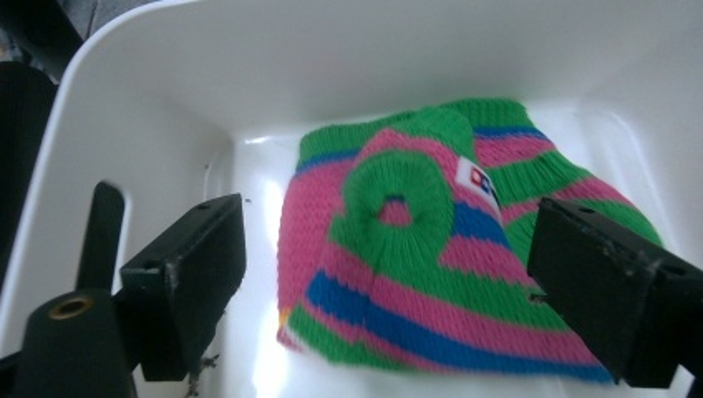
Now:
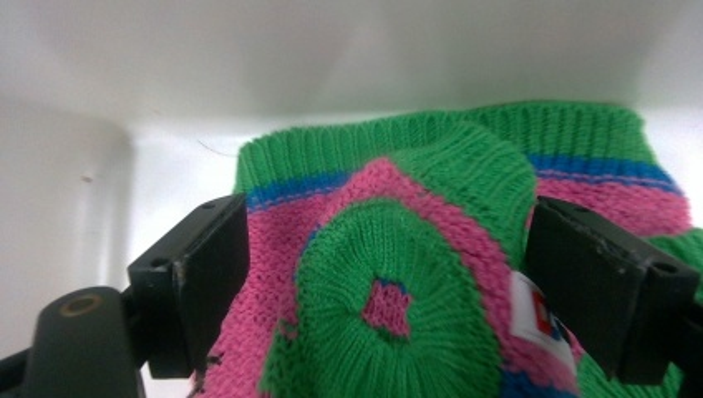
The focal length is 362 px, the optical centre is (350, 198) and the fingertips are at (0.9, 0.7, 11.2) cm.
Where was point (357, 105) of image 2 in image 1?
[366, 109]
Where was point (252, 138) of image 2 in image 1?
[308, 132]
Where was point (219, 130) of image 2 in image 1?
[285, 132]
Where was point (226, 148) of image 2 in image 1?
[290, 142]
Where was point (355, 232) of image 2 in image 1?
[373, 167]
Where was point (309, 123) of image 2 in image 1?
[339, 123]
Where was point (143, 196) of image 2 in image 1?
[240, 175]
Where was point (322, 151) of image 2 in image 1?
[348, 137]
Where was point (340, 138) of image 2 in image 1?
[358, 130]
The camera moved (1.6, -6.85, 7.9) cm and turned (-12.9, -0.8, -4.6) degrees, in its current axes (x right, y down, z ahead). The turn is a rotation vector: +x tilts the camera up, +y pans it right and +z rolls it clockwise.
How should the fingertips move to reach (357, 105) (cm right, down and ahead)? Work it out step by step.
Same point in image 1: (366, 109)
Lens distortion: small
With the camera's turn undone = (366, 109) rotated by (12.9, 0.8, 4.6) degrees = (384, 18)
Parallax in y = 18 − 105 = -87 px
Pixels from centre = 18 − 198 = -180 px
Depth = (focal length × move down − pixels from centre × move ahead) ÷ parallax = (362 × (-6.85) − (-180) × 7.9) ÷ (-87) = (-2479.7 − (-1422)) ÷ (-87) = -1057.7 ÷ (-87) = 12.2 cm
Right of the camera = (x − centre x) × depth ÷ focal length = (357 − 350) × 12.2 ÷ 362 = 0.2 cm
Down from the camera = (y − centre y) × depth ÷ focal length = (105 − 198) × 12.2 ÷ 362 = -3.1 cm
From the fingertips = (right, down, depth) − fingertips = (0.2, -3.1, 12.2) − (0.9, 0.7, 11.2) = (-0.7, -3.8, 1.0) cm
If I closed now, would that point be between the fingertips? no
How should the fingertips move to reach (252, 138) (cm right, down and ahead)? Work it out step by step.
Same point in image 1: (308, 132)
Lens distortion: small
With the camera's turn undone = (308, 132) rotated by (12.9, 0.8, 4.6) degrees = (320, 40)
Parallax in y = 40 − 138 = -98 px
Pixels from centre = 40 − 198 = -158 px
Depth = (focal length × move down − pixels from centre × move ahead) ÷ parallax = (362 × (-6.85) − (-158) × 7.9) ÷ (-98) = (-2479.7 − (-1248.2)) ÷ (-98) = -1231.5 ÷ (-98) = 12.6 cm
Right of the camera = (x − centre x) × depth ÷ focal length = (252 − 350) × 12.6 ÷ 362 = -3.4 cm
Down from the camera = (y − centre y) × depth ÷ focal length = (138 − 198) × 12.6 ÷ 362 = -2.1 cm
From the fingertips = (right, down, depth) − fingertips = (-3.4, -2.1, 12.6) − (0.9, 0.7, 11.2) = (-4.3, -2.8, 1.4) cm
If I closed now, would that point be between the fingertips? no
